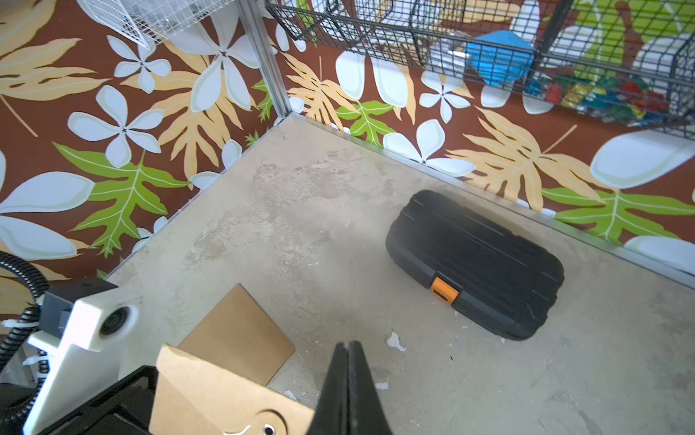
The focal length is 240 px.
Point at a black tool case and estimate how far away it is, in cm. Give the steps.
Pixel: (447, 243)
Endpoints: (451, 304), (494, 223)
Size in pixels = √((494 − 451)² + (304 − 223)²) = 92 px
Actual size ≈ 14.6 cm
Distance from the camera = focal length × actual size / size in pixels = 240 × 14.6 / 92 = 38.1 cm
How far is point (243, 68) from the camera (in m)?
0.654
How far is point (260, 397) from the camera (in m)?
0.154
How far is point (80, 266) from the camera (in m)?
0.538
